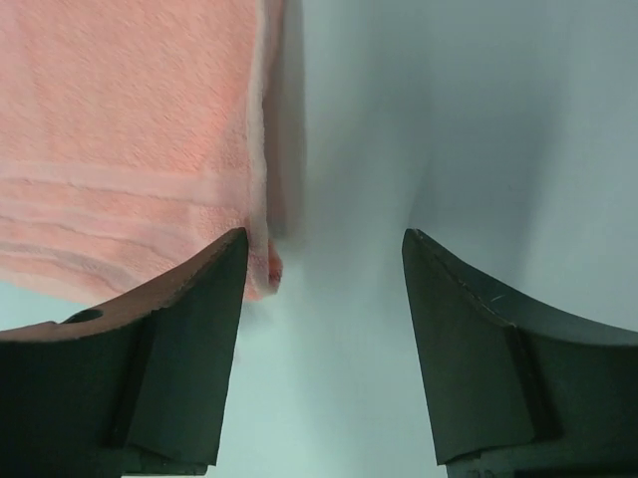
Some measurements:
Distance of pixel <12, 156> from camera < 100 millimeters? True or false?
false

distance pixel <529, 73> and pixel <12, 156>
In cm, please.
approx. 23.6 centimeters

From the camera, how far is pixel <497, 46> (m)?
approx. 0.133 meters

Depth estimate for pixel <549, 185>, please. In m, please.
approx. 0.135 meters

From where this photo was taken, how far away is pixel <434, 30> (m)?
approx. 0.140 meters

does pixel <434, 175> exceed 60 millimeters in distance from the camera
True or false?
true

